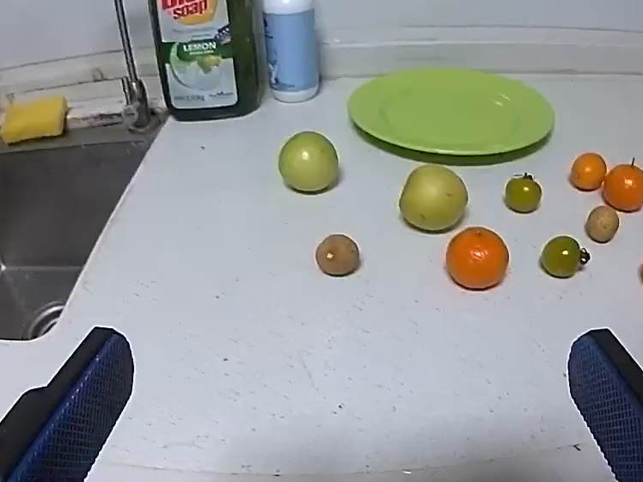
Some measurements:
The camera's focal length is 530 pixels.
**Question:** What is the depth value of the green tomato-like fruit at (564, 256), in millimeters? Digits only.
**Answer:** 336

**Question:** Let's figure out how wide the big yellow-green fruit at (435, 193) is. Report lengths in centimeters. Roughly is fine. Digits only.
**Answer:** 5

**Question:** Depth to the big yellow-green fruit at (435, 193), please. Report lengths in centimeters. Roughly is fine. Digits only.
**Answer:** 38

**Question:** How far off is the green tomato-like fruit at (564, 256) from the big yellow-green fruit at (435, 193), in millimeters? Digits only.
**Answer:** 102

